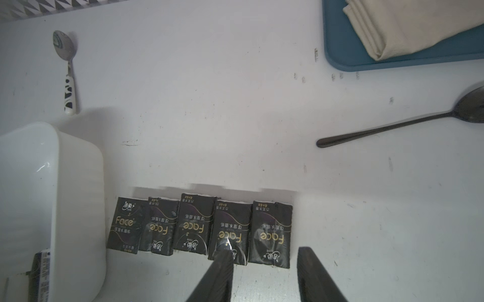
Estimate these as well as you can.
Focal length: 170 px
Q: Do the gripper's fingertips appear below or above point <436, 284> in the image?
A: above
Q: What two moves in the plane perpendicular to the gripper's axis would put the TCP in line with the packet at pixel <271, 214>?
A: 1.8 centimeters right, 4.7 centimeters down
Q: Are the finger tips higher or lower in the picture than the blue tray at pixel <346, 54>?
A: lower
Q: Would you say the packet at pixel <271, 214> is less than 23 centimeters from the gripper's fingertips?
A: yes
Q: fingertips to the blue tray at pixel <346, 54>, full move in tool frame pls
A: 11.8 centimeters right, 9.9 centimeters up, 18.7 centimeters forward
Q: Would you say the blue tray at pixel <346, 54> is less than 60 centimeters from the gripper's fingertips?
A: yes
